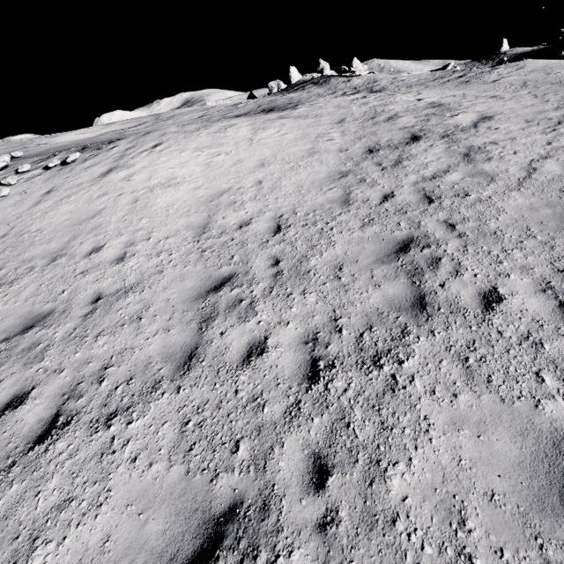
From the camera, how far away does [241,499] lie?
329cm

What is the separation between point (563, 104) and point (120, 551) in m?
20.5

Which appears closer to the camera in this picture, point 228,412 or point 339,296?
point 228,412

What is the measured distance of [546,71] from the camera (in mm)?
20906

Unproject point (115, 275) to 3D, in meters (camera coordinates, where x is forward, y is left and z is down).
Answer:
(6.89, 4.08, -0.16)

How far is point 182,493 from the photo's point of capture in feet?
11.3

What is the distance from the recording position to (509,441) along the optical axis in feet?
10.8

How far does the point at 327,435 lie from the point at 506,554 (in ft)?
6.24

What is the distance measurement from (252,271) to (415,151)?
8069 mm

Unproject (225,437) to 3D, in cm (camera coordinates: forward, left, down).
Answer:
(384, 77, 212)

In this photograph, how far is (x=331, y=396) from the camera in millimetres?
4012

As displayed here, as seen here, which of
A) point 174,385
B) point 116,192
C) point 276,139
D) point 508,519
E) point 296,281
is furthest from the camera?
point 276,139

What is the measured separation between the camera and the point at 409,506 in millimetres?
3004

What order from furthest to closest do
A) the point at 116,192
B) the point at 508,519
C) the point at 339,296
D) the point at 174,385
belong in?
the point at 116,192, the point at 339,296, the point at 174,385, the point at 508,519

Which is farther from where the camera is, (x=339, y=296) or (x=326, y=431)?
(x=339, y=296)

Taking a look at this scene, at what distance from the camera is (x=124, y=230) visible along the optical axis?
26.9 feet

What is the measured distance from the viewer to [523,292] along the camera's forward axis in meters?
4.83

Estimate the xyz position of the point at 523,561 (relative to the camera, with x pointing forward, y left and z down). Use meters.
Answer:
(2.59, -2.21, 2.57)

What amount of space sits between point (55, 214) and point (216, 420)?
951 centimetres

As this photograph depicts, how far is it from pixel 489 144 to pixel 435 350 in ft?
30.5

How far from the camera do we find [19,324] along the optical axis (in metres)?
6.15

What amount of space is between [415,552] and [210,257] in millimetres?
6098
